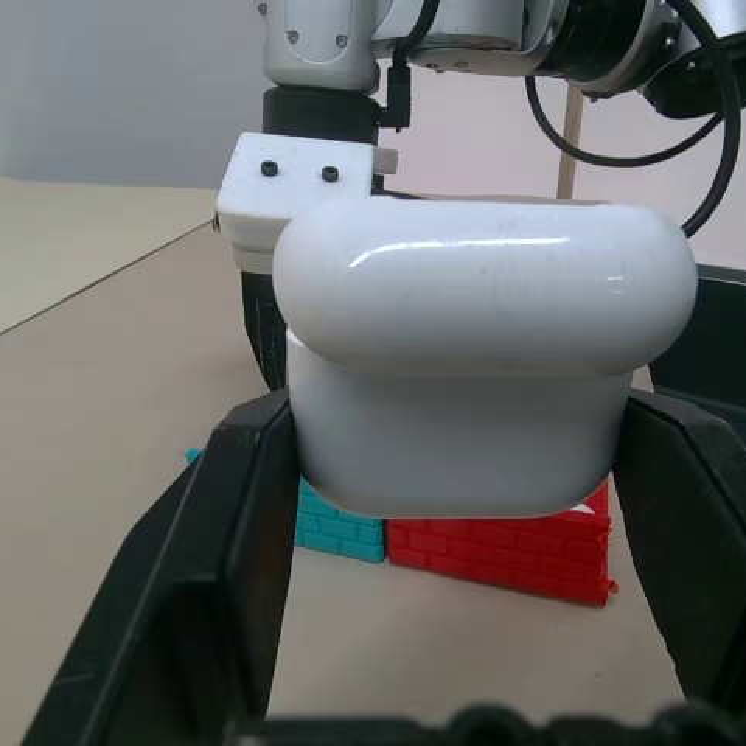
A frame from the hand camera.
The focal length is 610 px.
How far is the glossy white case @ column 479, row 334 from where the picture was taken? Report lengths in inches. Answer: 2.7in.
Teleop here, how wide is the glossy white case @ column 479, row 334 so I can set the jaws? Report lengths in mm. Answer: 48mm.
